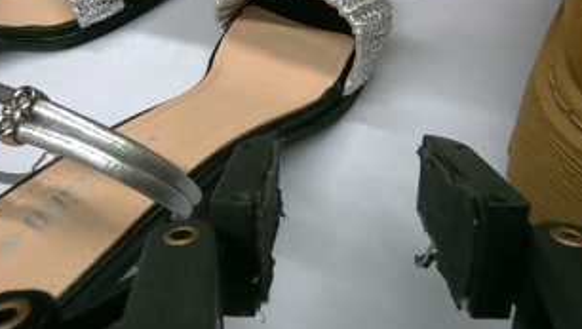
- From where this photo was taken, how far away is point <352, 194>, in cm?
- 16 centimetres.
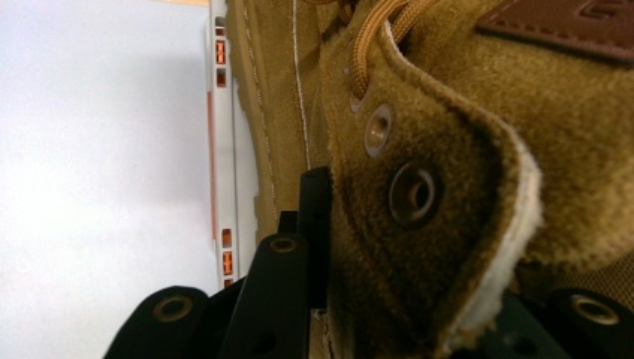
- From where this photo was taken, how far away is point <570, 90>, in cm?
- 5 centimetres.
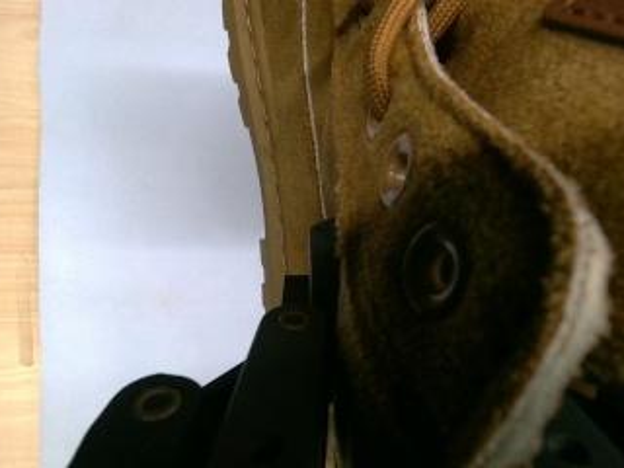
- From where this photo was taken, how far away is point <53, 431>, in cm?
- 33 centimetres.
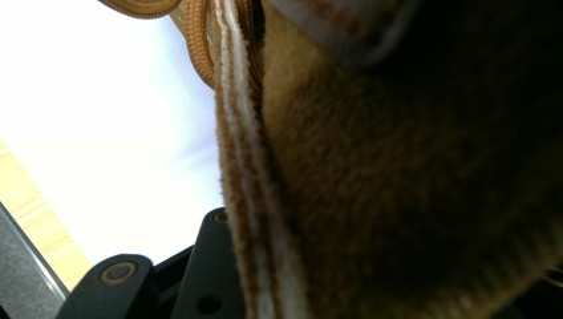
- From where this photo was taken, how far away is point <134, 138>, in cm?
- 17 centimetres.
